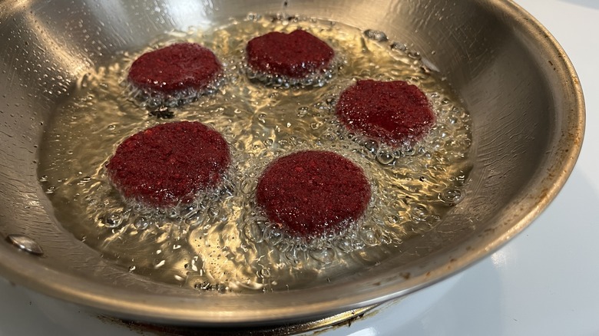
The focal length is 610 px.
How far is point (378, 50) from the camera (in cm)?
37.8
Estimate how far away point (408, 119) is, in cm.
31.7
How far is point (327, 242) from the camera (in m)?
0.276
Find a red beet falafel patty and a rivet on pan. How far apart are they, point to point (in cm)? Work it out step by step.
Red beet falafel patty: at (169, 163), depth: about 29.4 cm
Rivet on pan: at (25, 244), depth: about 25.0 cm
Offset in the image plane: about 6.0 cm
Depth offset = 29.4 - 25.0 = 4.4 cm
Total distance = sqrt(offset in the image plane^2 + depth offset^2) = sqrt(6.0^2 + 4.4^2) = 7.4 cm
